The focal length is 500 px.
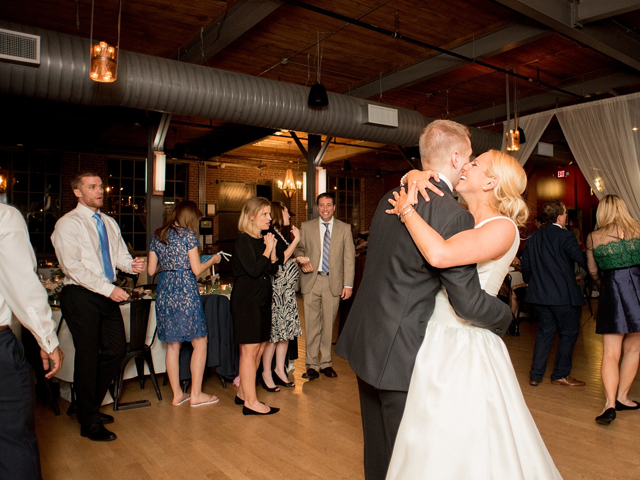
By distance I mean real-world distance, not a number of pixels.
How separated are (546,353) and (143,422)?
11.1ft

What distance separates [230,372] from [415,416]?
317 cm

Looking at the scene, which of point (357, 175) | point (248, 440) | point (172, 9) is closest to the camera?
point (248, 440)

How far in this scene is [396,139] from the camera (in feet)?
24.4

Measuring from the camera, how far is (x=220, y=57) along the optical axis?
7308 millimetres

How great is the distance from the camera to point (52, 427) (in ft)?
12.0

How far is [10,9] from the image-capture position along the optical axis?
19.2ft

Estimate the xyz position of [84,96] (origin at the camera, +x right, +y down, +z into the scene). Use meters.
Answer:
(-2.24, -1.37, 4.98)

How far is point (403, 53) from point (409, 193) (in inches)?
239

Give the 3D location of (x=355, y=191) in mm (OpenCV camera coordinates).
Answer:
(1224, -1676, 17222)

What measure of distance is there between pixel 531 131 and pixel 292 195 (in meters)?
8.89

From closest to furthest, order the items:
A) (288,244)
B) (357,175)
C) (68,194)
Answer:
(288,244) → (68,194) → (357,175)

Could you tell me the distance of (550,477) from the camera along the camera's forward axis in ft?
5.75

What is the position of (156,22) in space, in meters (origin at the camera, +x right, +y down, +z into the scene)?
(-1.93, -2.59, 6.14)

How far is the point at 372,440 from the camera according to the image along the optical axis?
73.4 inches

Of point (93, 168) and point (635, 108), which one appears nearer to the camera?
point (635, 108)

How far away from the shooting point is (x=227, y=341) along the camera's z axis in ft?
14.9

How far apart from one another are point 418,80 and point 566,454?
591cm

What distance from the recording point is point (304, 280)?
4.77 meters

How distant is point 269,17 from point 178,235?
3299 mm

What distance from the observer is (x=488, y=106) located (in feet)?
32.3

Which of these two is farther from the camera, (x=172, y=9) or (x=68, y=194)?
(x=68, y=194)

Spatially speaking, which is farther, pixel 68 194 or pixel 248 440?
pixel 68 194
